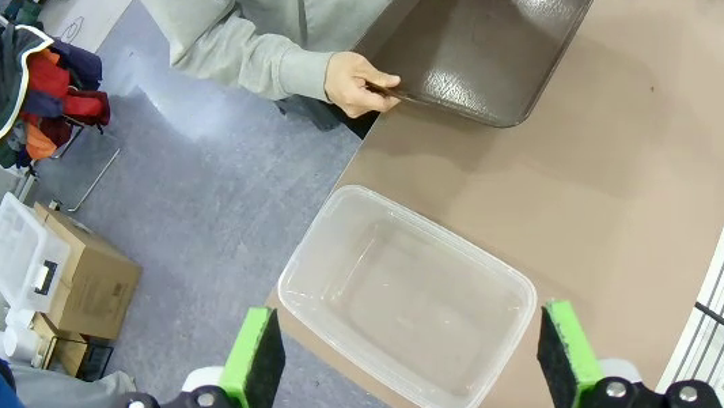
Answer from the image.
How wide is the box from the gripper's point of view, in centimetres? Digits only. 21.8
